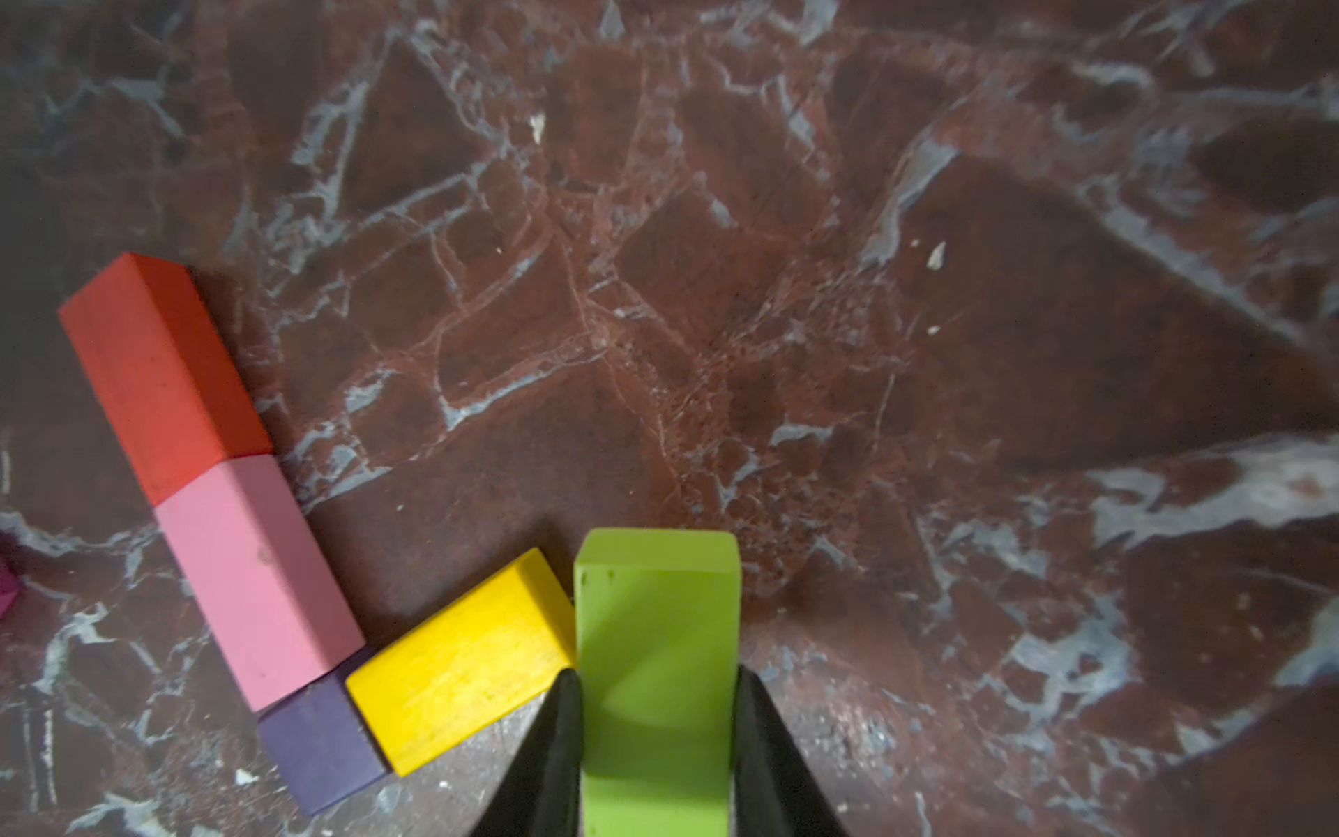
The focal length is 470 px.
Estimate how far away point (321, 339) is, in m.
0.136
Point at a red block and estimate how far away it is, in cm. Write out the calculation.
Pixel: (164, 369)
Edge pixels: (110, 266), (209, 469)
Apparent size = √((209 - 110)² + (469 - 266)²) = 226 px
Physical size ≈ 5.9 cm
Distance = focal length × physical size / apparent size = 470 × 5.9 / 226 = 12.3 cm
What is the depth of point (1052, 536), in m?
0.109
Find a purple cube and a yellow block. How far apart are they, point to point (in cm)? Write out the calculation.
Purple cube: pixel (319, 743), depth ≈ 12.8 cm
Yellow block: pixel (464, 660), depth ≈ 12.0 cm
Difference in the image plane ≈ 4.9 cm
Depth difference = 12.8 - 12.0 = 0.8 cm
Straight-line distance = √(difference in the image plane² + depth difference²) = √(4.9² + 0.8²) = 5.0 cm
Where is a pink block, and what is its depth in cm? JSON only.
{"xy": [253, 579], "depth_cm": 12.7}
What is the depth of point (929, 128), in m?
0.108
